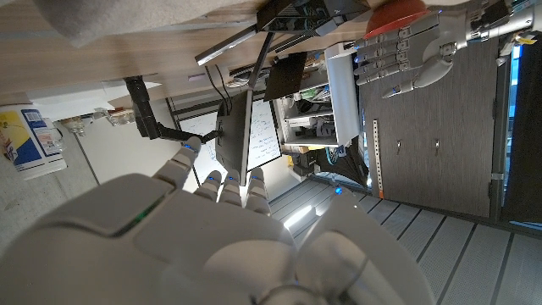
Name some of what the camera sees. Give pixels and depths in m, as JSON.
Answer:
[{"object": "coat", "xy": [101, 20], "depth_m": 0.134}, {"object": "bowl", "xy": [398, 13], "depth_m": 0.441}, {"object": "router", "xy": [295, 17], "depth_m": 0.345}]

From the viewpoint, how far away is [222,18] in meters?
0.341

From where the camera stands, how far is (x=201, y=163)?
2152mm

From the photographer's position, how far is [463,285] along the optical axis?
1.345 meters

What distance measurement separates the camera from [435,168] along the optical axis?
1.831 metres

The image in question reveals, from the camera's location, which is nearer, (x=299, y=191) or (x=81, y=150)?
(x=81, y=150)

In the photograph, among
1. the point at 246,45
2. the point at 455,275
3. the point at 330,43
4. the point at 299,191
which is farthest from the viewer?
the point at 299,191

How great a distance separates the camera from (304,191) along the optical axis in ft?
9.979

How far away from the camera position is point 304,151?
8.511ft

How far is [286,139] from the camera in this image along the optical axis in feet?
8.849

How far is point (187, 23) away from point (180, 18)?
11.3 cm

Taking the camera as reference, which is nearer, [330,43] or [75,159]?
[330,43]

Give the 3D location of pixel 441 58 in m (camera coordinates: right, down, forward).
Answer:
(0.349, -0.182, 0.376)

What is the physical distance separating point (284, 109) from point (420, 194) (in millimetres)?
1819

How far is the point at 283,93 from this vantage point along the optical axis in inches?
37.32

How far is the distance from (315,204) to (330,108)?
1.234 m

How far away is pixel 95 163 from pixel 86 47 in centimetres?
212.5

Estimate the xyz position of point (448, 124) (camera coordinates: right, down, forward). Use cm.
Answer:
(159.5, -26.9, 165.3)
